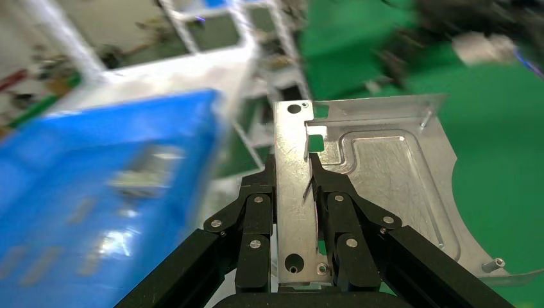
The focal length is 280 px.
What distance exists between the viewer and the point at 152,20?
366.7 centimetres

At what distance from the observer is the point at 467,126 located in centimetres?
58.8

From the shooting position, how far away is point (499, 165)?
49.7 cm

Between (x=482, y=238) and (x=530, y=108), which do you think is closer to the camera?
(x=482, y=238)

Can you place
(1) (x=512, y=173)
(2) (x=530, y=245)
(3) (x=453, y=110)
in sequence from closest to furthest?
(2) (x=530, y=245), (1) (x=512, y=173), (3) (x=453, y=110)

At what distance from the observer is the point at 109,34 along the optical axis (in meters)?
3.733

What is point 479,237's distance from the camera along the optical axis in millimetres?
426

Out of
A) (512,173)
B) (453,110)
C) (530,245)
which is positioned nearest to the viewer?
(530,245)

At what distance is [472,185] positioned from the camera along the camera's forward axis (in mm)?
489

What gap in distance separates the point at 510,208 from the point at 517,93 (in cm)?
31.5

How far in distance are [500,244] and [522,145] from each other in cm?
21.8

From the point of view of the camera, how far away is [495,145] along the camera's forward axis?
530 millimetres

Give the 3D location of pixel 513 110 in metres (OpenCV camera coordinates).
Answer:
(0.498, -0.097, 0.572)

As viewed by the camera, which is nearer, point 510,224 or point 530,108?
point 510,224

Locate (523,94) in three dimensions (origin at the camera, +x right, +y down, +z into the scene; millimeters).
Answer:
(537, -136, 594)

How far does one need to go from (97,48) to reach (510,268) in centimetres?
467.9

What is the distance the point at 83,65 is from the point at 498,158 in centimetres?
111.9

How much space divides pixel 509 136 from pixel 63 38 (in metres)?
1.155

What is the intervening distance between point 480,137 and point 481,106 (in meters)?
0.103

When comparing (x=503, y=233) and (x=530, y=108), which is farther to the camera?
(x=530, y=108)

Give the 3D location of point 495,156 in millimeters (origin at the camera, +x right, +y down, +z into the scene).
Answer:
(413, -1, 512)

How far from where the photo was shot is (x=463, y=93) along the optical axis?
65.9 cm

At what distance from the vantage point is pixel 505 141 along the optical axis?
0.528 meters
